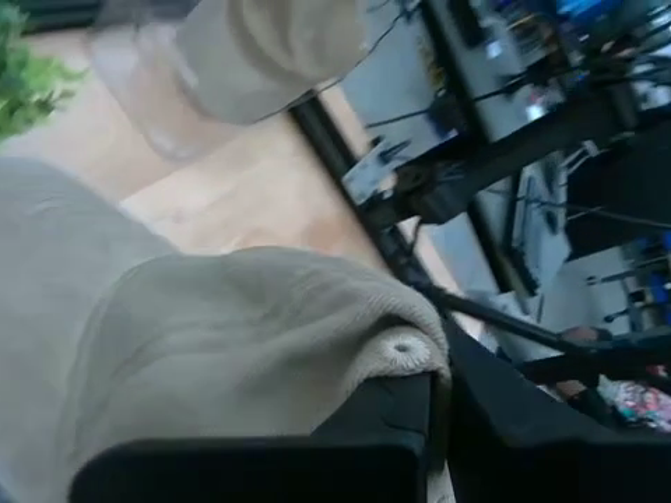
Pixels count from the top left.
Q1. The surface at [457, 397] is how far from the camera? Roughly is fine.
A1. ~74mm

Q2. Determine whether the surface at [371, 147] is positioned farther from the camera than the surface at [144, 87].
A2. yes

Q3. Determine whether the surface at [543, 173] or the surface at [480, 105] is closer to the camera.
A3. the surface at [480, 105]

